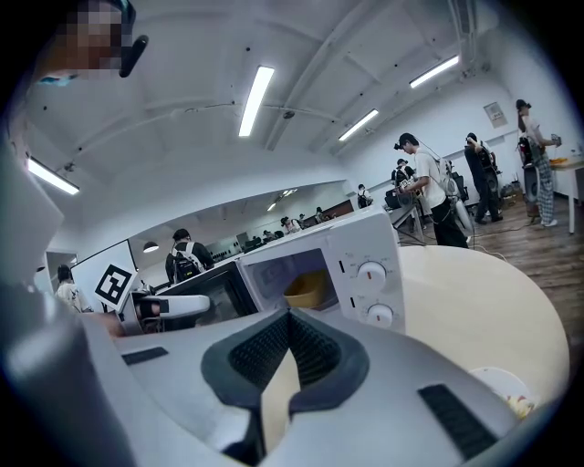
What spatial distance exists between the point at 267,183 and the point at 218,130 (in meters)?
1.597

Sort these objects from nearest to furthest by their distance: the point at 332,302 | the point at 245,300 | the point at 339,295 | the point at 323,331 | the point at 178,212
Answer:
the point at 323,331
the point at 339,295
the point at 332,302
the point at 245,300
the point at 178,212

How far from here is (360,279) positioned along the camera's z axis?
0.177 meters

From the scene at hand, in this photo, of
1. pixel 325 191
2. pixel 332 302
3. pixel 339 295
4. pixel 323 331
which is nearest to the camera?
pixel 323 331

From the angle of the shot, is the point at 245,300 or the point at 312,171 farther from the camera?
the point at 312,171

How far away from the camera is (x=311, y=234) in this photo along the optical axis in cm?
24.5

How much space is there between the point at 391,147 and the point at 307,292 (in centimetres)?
484.0

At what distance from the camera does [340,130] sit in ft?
10.882

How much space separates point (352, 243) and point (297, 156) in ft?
14.002

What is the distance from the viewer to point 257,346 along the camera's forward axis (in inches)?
2.68

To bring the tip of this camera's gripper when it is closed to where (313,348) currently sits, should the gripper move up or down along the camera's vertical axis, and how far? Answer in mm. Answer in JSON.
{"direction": "down", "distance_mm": 19}

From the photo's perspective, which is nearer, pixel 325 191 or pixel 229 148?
pixel 229 148

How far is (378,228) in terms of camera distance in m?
0.161

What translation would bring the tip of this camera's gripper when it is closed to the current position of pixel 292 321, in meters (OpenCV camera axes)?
(0.007, 0.011, -0.011)

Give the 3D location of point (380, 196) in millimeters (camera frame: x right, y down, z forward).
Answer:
(2807, -1276, 3873)

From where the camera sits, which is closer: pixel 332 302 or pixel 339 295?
pixel 339 295

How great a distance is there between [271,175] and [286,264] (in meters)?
3.162

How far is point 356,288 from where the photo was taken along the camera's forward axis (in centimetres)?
19.4

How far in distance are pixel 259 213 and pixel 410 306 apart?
4.686m

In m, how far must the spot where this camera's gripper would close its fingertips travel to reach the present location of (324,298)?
0.286

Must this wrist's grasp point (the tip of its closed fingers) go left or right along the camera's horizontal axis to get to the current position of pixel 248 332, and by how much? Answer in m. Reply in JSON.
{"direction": "left", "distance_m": 0.018}

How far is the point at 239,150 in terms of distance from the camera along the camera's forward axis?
291.6cm

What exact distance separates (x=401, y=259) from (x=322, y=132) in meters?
4.264

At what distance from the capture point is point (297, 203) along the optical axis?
4.949 meters

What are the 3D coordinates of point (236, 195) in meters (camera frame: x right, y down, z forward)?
(-1.203, -0.881, 2.786)

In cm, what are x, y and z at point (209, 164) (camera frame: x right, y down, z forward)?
(-182.4, -157.8, 255.7)

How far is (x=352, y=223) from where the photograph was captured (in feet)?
0.580
